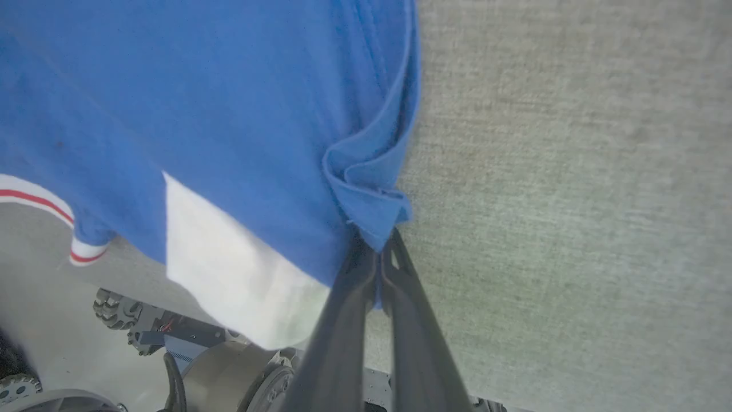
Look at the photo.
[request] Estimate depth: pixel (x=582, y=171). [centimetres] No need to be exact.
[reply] 7 cm.
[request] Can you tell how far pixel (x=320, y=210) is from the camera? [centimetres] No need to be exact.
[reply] 9 cm.
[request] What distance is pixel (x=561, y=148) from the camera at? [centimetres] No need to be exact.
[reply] 7 cm.
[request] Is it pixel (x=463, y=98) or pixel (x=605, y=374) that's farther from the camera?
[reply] Pixel (x=605, y=374).
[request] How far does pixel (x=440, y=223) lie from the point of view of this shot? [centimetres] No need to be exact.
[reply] 9 cm.
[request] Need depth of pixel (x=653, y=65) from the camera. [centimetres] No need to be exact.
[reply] 6 cm.
